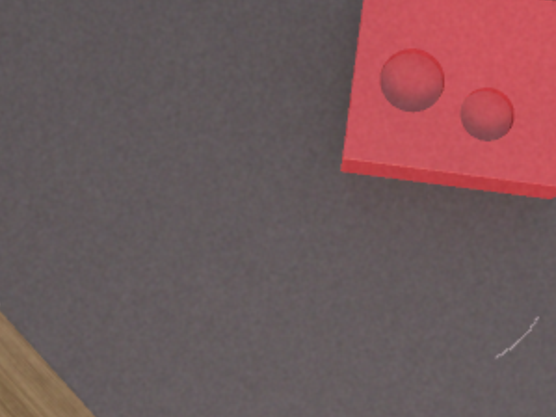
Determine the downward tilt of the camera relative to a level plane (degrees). 83 degrees.
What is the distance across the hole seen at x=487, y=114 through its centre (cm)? 2.2 centimetres.
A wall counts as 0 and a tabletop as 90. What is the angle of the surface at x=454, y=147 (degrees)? 90 degrees.
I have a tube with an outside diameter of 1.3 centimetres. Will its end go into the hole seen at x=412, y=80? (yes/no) Yes.
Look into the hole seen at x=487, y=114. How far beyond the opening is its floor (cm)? 0.6 centimetres.
